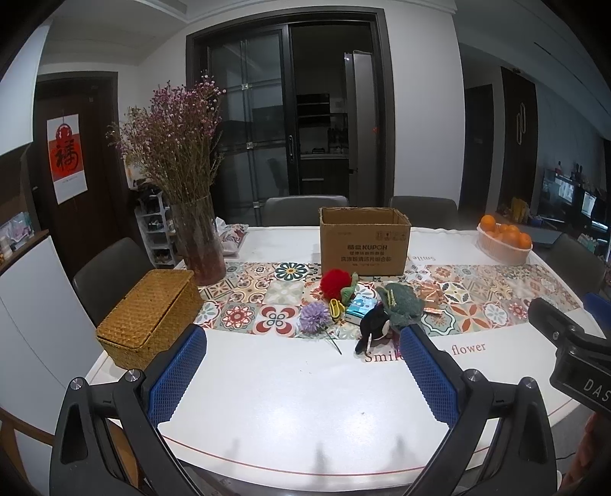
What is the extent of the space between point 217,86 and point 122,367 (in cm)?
196.0

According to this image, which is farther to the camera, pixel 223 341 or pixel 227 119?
pixel 227 119

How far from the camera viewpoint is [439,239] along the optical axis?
799 mm

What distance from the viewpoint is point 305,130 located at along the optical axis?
11.305 feet

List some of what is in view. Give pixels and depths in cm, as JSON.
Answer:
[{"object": "woven lidded basket", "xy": [151, 318], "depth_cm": 37.3}, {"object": "open cardboard box", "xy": [364, 240], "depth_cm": 56.4}, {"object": "purple flower", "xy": [314, 317], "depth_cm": 43.8}, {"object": "red pompom", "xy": [335, 282], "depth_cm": 50.9}, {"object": "blue packet", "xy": [359, 305], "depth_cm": 48.4}]

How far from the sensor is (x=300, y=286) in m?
0.606

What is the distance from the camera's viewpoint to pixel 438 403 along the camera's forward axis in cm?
6.5

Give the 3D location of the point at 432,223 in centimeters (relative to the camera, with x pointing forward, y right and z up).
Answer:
(92.6, 57.9, 16.1)

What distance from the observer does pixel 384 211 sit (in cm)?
66.6

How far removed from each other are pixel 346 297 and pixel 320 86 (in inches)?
143.38

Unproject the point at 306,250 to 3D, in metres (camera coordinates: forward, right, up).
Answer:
(0.779, 0.013, 0.030)

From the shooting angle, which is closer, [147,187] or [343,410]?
[343,410]

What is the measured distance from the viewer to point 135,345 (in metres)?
0.311

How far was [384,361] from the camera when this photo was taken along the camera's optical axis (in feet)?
1.256

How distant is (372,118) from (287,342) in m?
1.787

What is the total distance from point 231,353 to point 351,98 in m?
1.879

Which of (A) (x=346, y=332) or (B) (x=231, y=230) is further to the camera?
(B) (x=231, y=230)

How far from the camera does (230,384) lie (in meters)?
0.357
